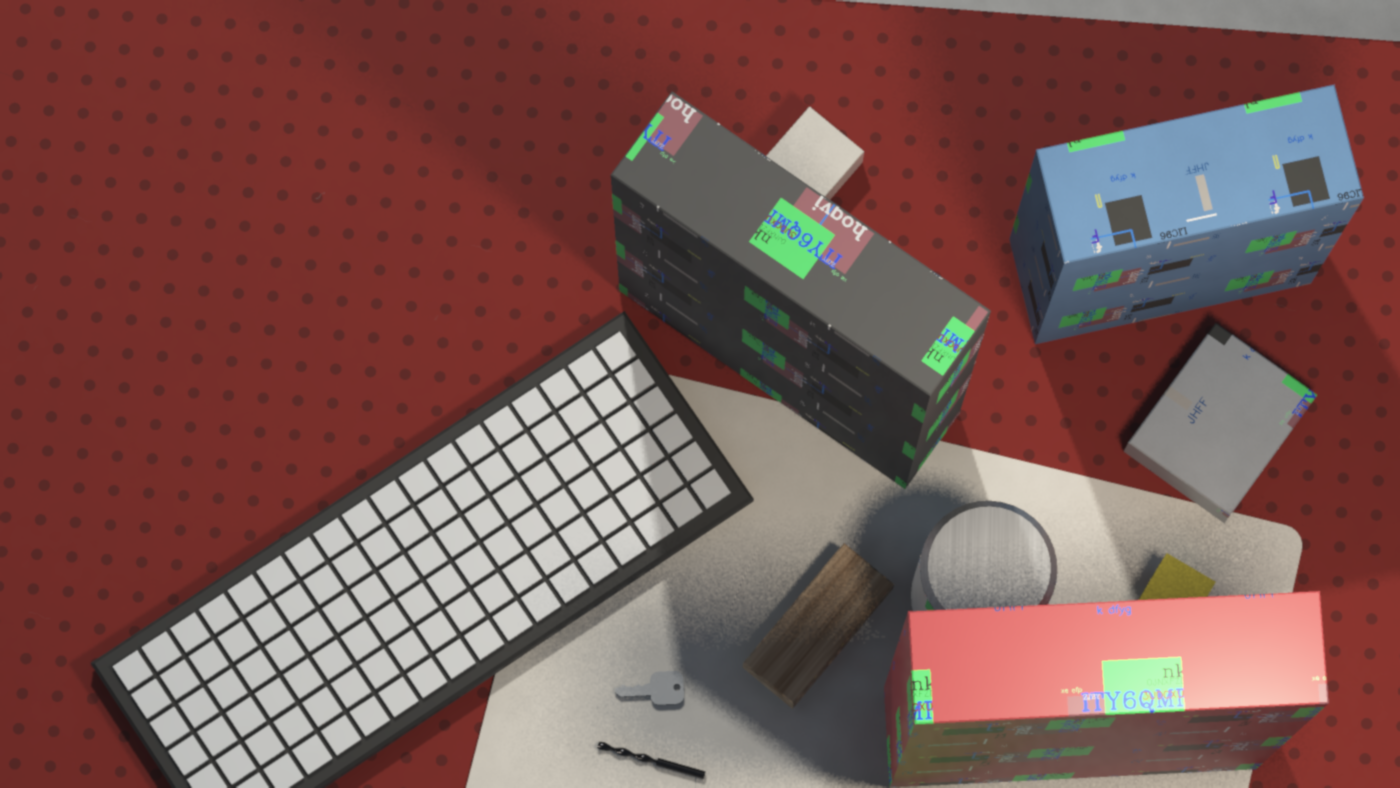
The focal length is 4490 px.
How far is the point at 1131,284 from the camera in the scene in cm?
244.0

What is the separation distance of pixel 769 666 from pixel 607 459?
149 millimetres

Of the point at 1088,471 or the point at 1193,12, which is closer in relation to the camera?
the point at 1088,471

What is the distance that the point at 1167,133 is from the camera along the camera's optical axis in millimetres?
2358

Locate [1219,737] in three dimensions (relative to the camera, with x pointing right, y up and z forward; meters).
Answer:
(0.270, -0.179, 2.336)

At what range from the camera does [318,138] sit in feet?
8.44

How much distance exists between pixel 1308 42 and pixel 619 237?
1.457 ft

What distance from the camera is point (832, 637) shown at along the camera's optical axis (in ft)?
8.18

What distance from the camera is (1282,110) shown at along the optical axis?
2360mm

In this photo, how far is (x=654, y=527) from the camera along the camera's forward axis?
8.232 feet

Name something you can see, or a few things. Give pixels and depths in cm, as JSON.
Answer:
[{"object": "can", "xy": [985, 560], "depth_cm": 241.2}, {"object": "box", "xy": [792, 290], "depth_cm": 227.2}]

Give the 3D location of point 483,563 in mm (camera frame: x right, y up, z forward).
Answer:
(-121, -95, 2505)

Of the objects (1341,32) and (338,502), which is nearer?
(338,502)

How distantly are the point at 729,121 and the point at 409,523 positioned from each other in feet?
0.98

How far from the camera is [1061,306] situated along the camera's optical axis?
8.060ft

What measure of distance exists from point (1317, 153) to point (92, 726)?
748 millimetres

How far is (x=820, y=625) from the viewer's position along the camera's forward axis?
8.184 feet

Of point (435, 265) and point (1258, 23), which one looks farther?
point (1258, 23)
